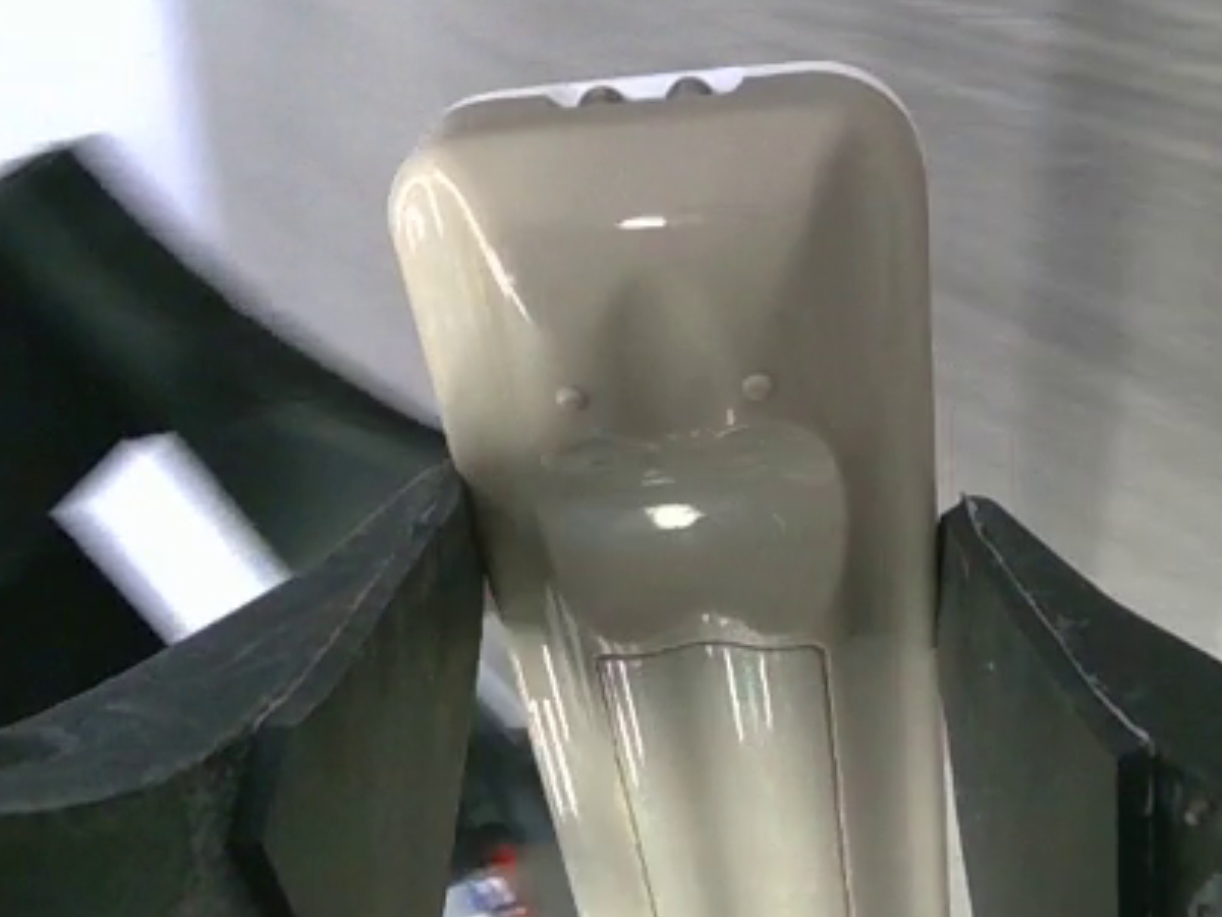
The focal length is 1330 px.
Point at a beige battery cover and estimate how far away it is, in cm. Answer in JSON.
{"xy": [658, 224], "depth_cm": 11.7}
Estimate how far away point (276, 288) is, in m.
0.524
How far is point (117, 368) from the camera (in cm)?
21.9
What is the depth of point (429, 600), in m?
0.117
